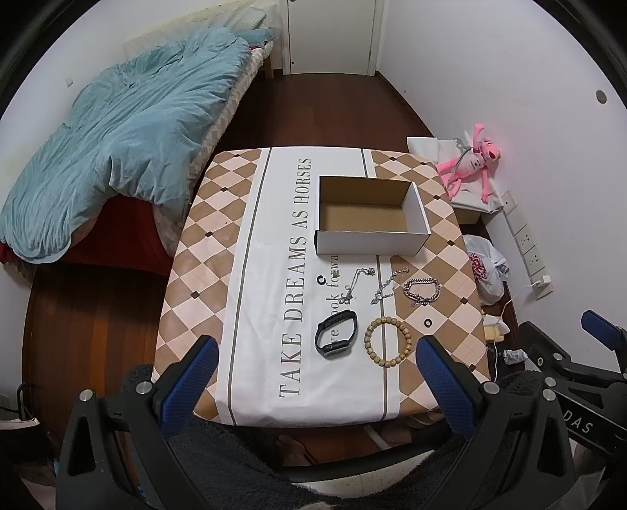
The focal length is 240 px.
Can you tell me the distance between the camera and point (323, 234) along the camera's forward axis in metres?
0.35

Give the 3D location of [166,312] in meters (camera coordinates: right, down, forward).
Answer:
(-0.254, 0.078, 0.348)

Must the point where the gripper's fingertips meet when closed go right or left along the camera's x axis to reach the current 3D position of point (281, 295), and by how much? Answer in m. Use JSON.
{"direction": "left", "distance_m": 0.053}

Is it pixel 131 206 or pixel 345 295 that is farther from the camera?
pixel 131 206

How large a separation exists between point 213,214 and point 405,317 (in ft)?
1.32

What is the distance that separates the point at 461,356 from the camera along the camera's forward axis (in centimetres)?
32.2

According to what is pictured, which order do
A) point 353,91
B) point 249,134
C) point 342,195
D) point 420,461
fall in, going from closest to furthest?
1. point 420,461
2. point 342,195
3. point 249,134
4. point 353,91

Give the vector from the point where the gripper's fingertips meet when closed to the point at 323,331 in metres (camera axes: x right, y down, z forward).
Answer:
(0.012, 0.061, 0.215)

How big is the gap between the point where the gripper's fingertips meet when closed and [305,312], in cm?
23.1

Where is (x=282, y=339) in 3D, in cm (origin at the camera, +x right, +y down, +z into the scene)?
(-4.8, 10.7, 33.8)

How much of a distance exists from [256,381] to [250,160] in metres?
0.47

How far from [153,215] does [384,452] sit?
26.96 inches

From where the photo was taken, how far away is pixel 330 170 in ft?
1.64

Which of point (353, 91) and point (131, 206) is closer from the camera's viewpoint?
point (131, 206)

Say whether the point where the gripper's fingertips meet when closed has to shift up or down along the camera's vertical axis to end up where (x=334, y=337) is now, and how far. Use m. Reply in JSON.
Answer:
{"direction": "down", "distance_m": 0.070}

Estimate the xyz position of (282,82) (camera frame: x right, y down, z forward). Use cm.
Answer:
(-30.9, -169.4, 172.5)

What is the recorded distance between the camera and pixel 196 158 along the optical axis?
54.5 centimetres

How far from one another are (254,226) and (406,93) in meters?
1.78

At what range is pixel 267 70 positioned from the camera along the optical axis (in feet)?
5.52

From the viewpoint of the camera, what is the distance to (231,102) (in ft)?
2.36

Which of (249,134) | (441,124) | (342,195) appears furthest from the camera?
(249,134)

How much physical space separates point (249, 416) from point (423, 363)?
0.29 metres

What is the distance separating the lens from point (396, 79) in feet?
4.89

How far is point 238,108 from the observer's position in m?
1.48

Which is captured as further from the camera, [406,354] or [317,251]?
[317,251]

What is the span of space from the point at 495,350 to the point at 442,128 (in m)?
1.19

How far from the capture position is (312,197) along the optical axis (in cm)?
46.1
